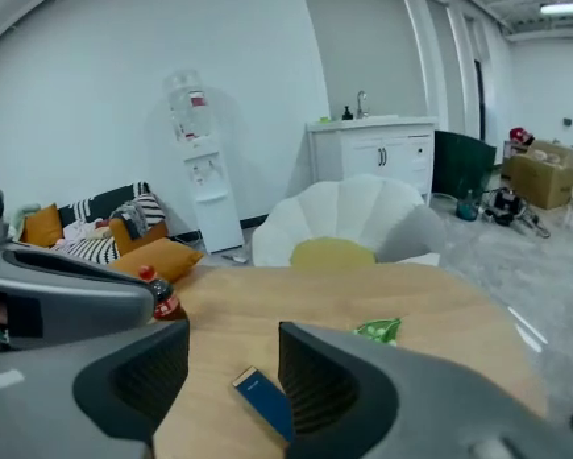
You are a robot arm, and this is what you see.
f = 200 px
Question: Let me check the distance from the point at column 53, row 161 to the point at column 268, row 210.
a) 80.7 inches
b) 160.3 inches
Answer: a

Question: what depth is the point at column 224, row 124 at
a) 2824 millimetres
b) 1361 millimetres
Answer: b

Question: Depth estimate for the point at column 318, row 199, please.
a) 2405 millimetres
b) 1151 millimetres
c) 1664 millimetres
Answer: b

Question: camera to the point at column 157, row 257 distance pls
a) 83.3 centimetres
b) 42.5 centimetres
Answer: b

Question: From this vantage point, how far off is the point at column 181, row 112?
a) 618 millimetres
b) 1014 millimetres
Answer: b

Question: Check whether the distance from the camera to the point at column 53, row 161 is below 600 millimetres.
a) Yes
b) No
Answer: b

